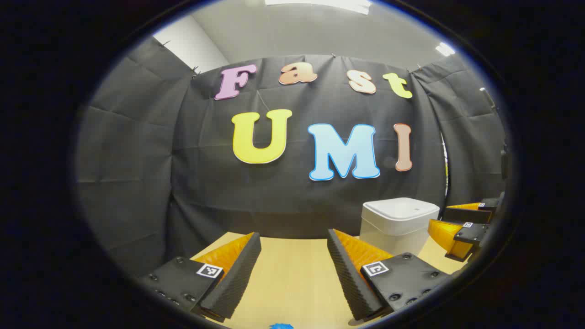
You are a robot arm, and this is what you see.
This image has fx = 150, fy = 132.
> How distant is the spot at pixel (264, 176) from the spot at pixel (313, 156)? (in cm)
29.1 centimetres
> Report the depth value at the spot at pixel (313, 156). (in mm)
775 millimetres
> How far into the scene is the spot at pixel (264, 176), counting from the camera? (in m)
0.778 metres
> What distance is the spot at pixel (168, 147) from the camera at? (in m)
0.771 metres
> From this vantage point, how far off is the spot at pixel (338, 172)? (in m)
0.748 metres
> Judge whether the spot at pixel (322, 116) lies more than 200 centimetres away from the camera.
no
